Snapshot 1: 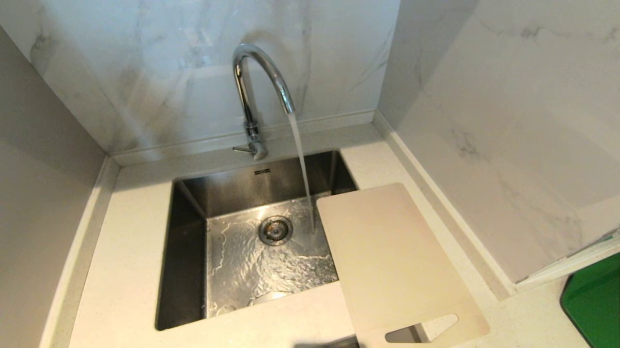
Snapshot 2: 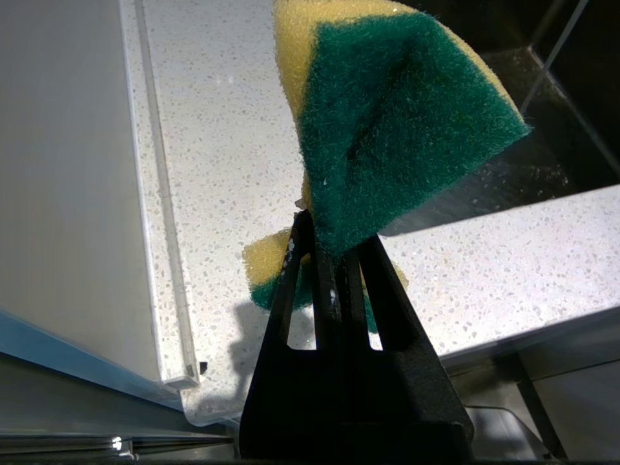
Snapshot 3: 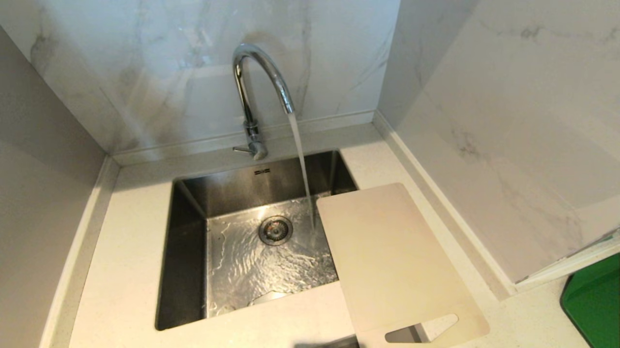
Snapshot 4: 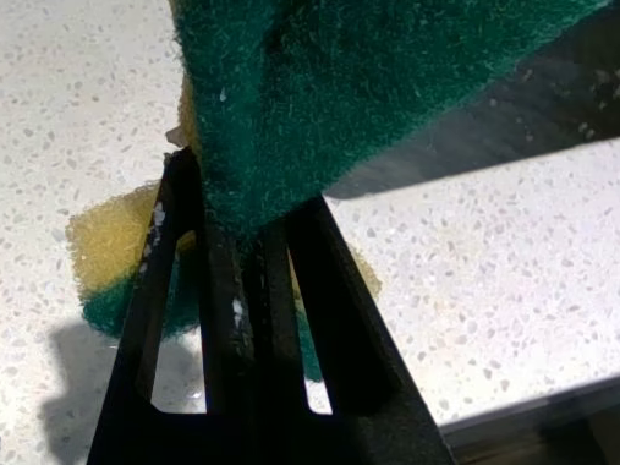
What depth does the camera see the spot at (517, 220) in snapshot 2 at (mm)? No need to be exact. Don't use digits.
three hundred fifty-nine millimetres

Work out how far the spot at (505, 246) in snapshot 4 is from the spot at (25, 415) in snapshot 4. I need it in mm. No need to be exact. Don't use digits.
two hundred eleven millimetres

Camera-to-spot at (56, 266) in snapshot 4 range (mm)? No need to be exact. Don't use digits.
three hundred seventeen millimetres

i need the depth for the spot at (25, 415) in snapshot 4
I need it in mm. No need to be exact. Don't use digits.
two hundred ninety-one millimetres

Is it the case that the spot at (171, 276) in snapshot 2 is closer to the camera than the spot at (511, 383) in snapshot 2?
yep

